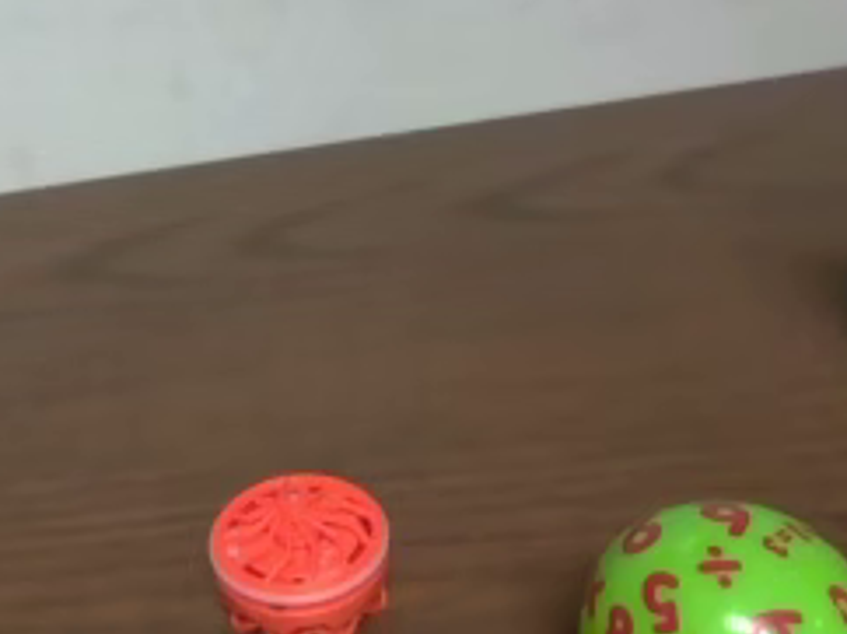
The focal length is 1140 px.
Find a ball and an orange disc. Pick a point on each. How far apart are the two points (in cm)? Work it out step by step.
Ball: pixel (733, 632), depth ≈ 23.5 cm
Orange disc: pixel (295, 541), depth ≈ 32.1 cm
Difference in the image plane ≈ 8.9 cm
Depth difference = 32.1 - 23.5 = 8.6 cm
Straight-line distance = √(difference in the image plane² + depth difference²) = √(8.9² + 8.6²) = 12.4 cm
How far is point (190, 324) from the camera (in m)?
0.473
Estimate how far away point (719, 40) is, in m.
0.609
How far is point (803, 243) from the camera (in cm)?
47.6
